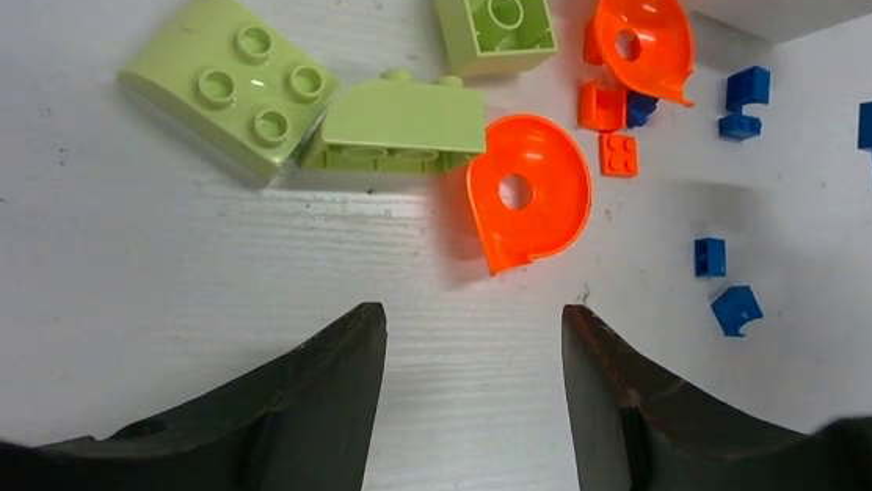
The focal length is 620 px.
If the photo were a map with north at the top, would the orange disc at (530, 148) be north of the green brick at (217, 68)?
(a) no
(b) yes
(a) no
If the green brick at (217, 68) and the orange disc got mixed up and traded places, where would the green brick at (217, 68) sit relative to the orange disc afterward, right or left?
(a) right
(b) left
(a) right
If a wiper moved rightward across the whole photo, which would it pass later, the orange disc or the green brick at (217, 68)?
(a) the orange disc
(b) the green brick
(a) the orange disc
